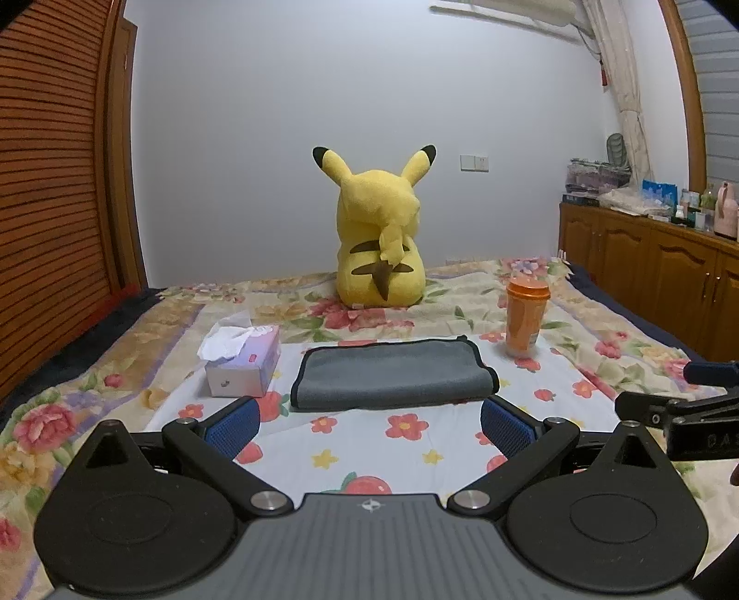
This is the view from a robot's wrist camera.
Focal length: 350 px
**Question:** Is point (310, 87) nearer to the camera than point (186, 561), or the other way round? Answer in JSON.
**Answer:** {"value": "point (186, 561)"}

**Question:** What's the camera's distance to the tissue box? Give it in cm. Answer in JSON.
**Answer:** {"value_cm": 47.8}

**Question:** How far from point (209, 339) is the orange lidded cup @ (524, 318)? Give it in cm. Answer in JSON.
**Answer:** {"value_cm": 53.1}

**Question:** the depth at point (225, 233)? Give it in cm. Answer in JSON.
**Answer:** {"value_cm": 175.9}

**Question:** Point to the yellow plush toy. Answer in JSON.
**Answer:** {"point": [379, 235]}

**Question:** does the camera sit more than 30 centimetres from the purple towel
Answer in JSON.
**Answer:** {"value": null}

